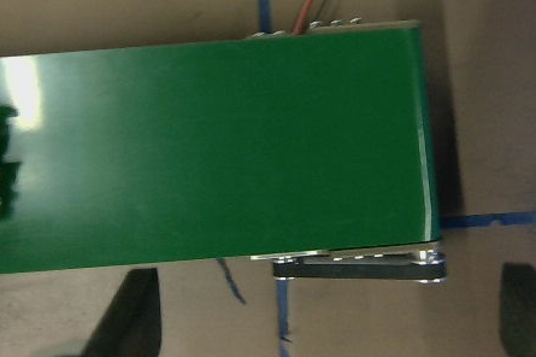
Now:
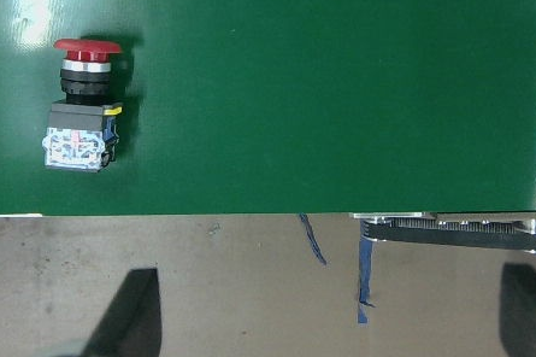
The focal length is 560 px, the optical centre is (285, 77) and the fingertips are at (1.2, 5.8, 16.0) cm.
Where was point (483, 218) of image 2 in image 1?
[375, 252]
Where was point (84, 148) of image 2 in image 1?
out of view
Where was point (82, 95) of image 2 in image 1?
out of view
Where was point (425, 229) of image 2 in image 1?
[330, 265]
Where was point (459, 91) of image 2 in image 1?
[340, 135]
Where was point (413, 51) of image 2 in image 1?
[293, 101]
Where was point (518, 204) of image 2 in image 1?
[404, 237]
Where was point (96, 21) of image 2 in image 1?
out of view
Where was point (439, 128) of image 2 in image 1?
[323, 171]
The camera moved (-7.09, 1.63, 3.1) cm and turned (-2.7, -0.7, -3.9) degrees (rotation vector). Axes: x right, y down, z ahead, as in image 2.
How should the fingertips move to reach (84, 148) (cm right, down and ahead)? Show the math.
Match in image 1: out of view, so can't triangulate
Depth by eye ≈ 34.7 cm
Right of the camera = (x - centre x) · depth / focal length = (84 - 285) · 34.7 / 560 = -12.5 cm
Down from the camera = (y - centre y) · depth / focal length = (148 - 77) · 34.7 / 560 = 4.4 cm
Offset = (right, down, depth) - fingertips = (-12.5, 4.4, 34.7) - (1.2, 5.8, 16.0) = (-13.7, -1.4, 18.7) cm
Between the fingers? no
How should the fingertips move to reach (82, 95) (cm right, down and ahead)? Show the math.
Match in image 1: out of view, so can't triangulate
Depth by eye ≈ 34.9 cm
Right of the camera = (x - centre x) · depth / focal length = (82 - 285) · 34.9 / 560 = -12.7 cm
Down from the camera = (y - centre y) · depth / focal length = (95 - 77) · 34.9 / 560 = 1.1 cm
Offset = (right, down, depth) - fingertips = (-12.7, 1.1, 34.9) - (1.2, 5.8, 16.0) = (-13.9, -4.7, 18.9) cm
Between the fingers? no
